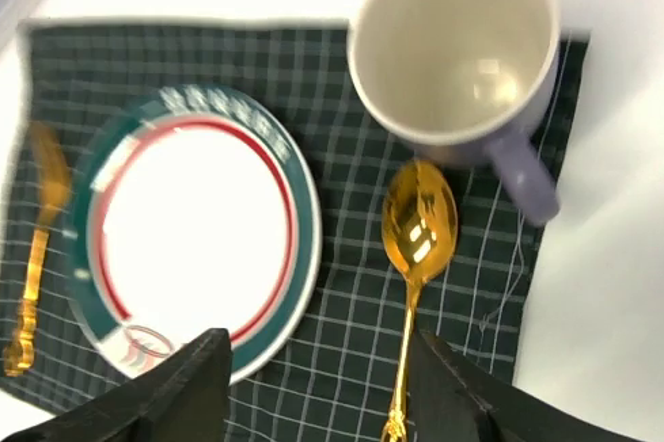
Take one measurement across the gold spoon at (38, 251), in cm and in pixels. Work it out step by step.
Actual size ~ 19.2 cm
Edge pixels: (24, 371), (53, 131)
Size in the image = sqrt((53 - 24)**2 + (371 - 131)**2) = 242 px
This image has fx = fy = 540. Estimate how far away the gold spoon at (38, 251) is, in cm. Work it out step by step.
Distance from the camera = focal length * actual size / size in the image = 540 * 19.2 / 242 = 42.8 cm
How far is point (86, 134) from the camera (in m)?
0.407
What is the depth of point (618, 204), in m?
0.271
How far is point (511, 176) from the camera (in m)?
0.212
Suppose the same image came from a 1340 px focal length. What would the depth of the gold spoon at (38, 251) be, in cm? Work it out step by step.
Distance from the camera = focal length * actual size / size in the image = 1340 * 19.2 / 242 = 106.3 cm
